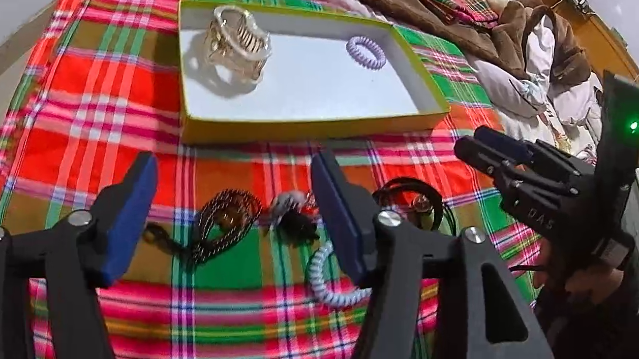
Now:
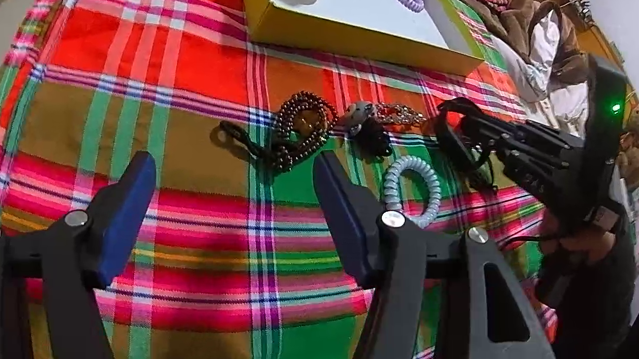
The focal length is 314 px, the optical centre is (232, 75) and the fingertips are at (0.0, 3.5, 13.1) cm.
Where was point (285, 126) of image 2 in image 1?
[204, 225]
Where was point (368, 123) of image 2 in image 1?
[290, 215]
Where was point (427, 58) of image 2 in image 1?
[376, 127]
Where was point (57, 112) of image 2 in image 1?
[23, 219]
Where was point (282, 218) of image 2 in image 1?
[203, 299]
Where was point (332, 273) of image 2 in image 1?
[248, 344]
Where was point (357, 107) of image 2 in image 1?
[278, 200]
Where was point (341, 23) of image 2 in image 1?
[263, 122]
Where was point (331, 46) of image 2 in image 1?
[264, 138]
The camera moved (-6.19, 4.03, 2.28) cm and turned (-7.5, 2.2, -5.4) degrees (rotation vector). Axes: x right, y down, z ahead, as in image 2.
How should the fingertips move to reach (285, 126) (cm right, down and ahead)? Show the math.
Match in image 1: (204, 225)
Lens distortion: large, but it mostly cancels out here
With the camera's turn undone = (204, 225) rotated by (7.5, -2.2, 5.4) degrees = (182, 174)
Disparity in x = 182 - 285 = -103 px
Pixels from centre = 182 - 232 = -50 px
Depth = (focal length × move right - pixels from centre × move ahead) / disparity = (314 × (-6.19) - (-50) × 2.28) / (-103) = (-1943.66 - (-114)) / (-103) = -1829.66 / (-103) = 17.8 cm
Right of the camera = (x - centre x) × depth / focal length = (285 - 232) × 17.8 / 314 = 3.0 cm
Down from the camera = (y - centre y) × depth / focal length = (126 - 75) × 17.8 / 314 = 2.9 cm
From the fingertips = (right, down, depth) - fingertips = (3.0, 2.9, 17.8) - (0.0, 3.5, 13.1) = (3.0, -0.6, 4.7) cm
Between the fingers? no
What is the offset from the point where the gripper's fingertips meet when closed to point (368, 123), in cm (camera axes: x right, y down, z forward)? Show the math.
Match in image 1: (290, 215)
Lens distortion: large, but it mostly cancels out here
With the camera's turn undone = (290, 215) rotated by (7.5, -2.2, 5.4) degrees = (264, 172)
Disparity in x = 264 - 368 = -104 px
Pixels from centre = 264 - 232 = 32 px
Depth = (focal length × move right - pixels from centre × move ahead) / disparity = (314 × (-6.19) - 32 × 2.28) / (-104) = (-1943.66 - 72.96) / (-104) = -2016.62 / (-104) = 19.4 cm
Right of the camera ≈ 9.0 cm
Down from the camera ≈ 3.2 cm
From the fingertips = (right, down, depth) - fingertips = (9.0, 3.2, 19.4) - (0.0, 3.5, 13.1) = (9.0, -0.3, 6.3) cm
Between the fingers? no
